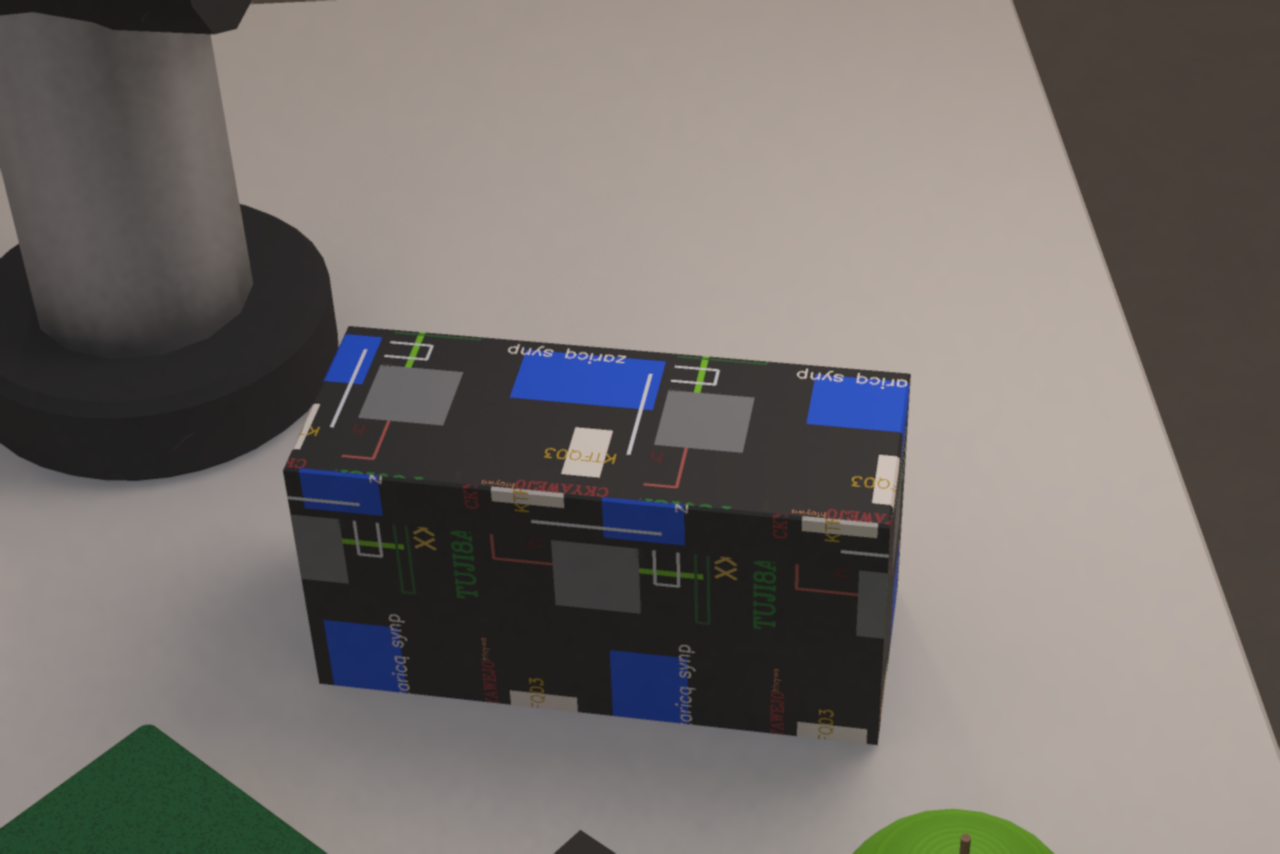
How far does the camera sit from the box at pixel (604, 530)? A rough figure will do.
about 628 millimetres
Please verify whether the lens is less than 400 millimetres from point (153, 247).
no
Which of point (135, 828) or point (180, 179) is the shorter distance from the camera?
point (135, 828)
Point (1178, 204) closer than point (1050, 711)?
no
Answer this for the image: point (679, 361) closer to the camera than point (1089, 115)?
yes
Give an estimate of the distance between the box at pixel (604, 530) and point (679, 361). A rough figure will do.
about 66 millimetres
